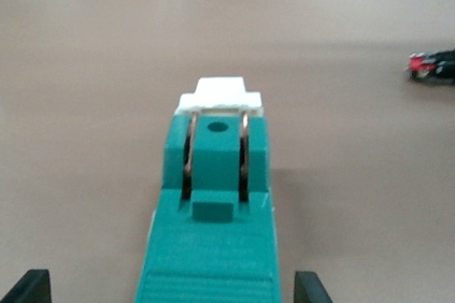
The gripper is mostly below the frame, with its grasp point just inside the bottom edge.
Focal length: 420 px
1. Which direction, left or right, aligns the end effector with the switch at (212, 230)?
right
